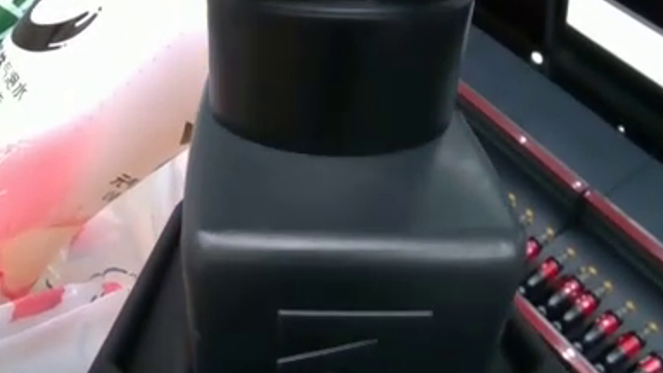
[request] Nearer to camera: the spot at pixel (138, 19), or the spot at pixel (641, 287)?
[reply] spot at pixel (138, 19)
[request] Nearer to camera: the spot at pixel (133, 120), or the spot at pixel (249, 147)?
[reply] spot at pixel (249, 147)
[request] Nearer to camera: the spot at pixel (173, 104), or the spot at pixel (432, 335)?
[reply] spot at pixel (432, 335)
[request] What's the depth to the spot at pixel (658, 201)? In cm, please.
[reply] 221.7
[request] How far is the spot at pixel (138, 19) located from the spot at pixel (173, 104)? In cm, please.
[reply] 2.6
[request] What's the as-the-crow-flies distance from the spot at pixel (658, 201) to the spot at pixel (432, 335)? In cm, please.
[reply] 245.9
